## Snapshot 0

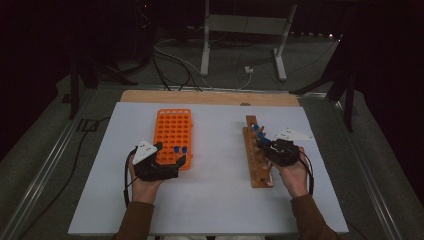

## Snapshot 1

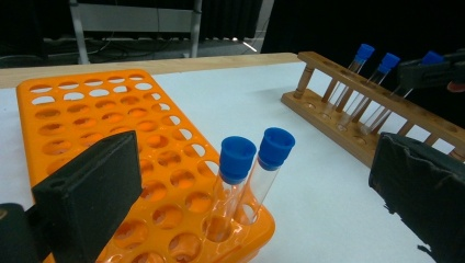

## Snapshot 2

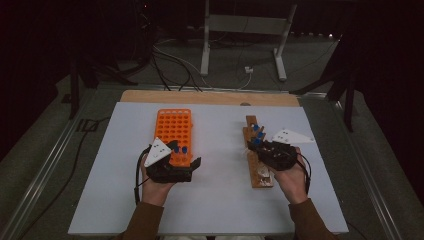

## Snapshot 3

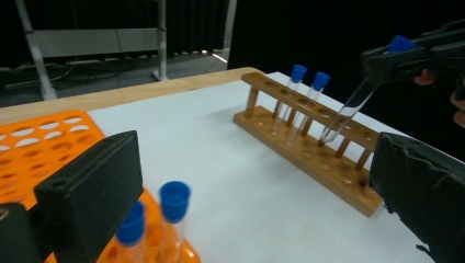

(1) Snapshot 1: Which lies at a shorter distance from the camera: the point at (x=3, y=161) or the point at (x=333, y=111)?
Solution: Looking at the point at (x=3, y=161) and the point at (x=333, y=111), the camera sits closer to the point at (x=3, y=161).
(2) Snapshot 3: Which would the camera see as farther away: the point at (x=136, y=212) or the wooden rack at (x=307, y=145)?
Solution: Measured from the camera, the farther of the point at (x=136, y=212) and the wooden rack at (x=307, y=145) is the wooden rack at (x=307, y=145).
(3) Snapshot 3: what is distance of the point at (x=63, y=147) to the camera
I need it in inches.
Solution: The depth of the point at (x=63, y=147) is 9 inches.
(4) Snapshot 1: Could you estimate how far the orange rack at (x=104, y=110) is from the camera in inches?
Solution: The scene depth at the orange rack at (x=104, y=110) is 9 inches.
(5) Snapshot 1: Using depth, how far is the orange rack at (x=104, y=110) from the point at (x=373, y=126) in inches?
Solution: The orange rack at (x=104, y=110) and the point at (x=373, y=126) sit about 13 inches from each other.
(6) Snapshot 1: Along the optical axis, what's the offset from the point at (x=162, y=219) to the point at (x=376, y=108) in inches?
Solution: Measured from the camera, the point at (x=376, y=108) sits behind the point at (x=162, y=219) by 12 inches.
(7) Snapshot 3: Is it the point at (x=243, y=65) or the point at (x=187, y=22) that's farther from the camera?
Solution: Between the point at (x=243, y=65) and the point at (x=187, y=22), the one lying at greater depth is the point at (x=187, y=22).
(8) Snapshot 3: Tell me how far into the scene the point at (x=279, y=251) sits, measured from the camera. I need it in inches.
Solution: The distance between the camera and the point at (x=279, y=251) comes out to 9 inches.
